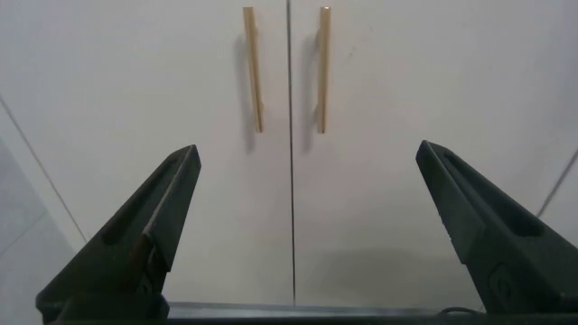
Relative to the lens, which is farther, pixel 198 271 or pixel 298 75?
pixel 198 271

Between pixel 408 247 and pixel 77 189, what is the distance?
59.4 cm

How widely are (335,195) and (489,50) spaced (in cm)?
27.7

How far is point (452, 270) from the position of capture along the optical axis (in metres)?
0.574

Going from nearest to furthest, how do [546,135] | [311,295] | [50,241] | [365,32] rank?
[365,32], [546,135], [50,241], [311,295]

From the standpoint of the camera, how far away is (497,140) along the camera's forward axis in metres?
0.401

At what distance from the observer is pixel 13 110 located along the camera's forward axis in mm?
406

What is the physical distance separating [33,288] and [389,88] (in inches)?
26.28

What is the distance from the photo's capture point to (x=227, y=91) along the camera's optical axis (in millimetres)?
376

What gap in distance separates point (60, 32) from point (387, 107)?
412 mm

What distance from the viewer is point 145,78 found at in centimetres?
36.9

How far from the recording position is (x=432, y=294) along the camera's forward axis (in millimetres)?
629

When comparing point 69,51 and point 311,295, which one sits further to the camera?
point 311,295

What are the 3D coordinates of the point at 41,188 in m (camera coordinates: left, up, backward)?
(0.423, -0.038, -0.489)

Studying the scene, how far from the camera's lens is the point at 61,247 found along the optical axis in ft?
1.816

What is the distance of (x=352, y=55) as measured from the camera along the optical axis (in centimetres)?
34.3

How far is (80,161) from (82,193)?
0.073 m

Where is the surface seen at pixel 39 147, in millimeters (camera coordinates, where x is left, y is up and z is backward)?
(384, 28, -441)

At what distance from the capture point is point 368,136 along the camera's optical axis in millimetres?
406

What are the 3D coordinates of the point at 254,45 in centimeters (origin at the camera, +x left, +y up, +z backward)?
(3.8, 13.3, -32.1)

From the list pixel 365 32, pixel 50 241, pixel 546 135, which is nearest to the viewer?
pixel 365 32

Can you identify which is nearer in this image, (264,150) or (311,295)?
(264,150)

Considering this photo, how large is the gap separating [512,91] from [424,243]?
292mm
